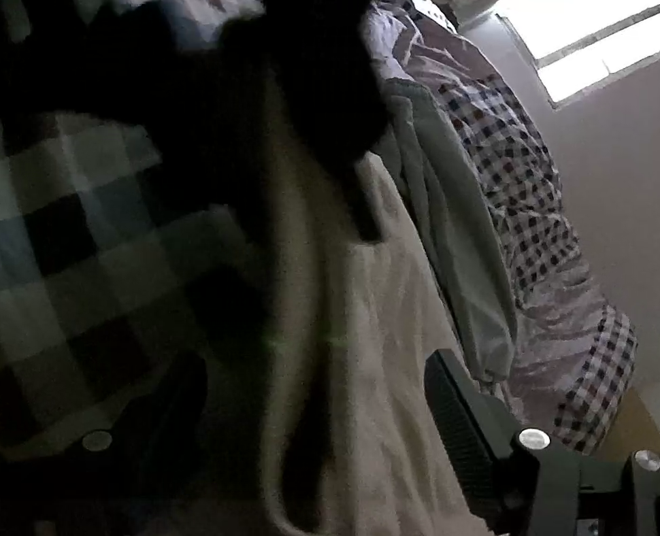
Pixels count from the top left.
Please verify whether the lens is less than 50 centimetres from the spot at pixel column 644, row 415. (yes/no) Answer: no
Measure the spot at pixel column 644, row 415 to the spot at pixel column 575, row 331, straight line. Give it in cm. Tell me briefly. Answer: They're about 68.6 centimetres apart.
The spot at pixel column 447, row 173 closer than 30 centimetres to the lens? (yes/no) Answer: no
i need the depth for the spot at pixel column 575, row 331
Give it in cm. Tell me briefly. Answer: Estimated at 89.9 centimetres.
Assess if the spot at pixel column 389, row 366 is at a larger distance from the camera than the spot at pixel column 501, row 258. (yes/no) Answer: no
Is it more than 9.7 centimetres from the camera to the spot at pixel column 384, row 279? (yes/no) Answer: yes
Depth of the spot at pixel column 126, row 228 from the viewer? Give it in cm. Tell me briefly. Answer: Around 14.1 centimetres.
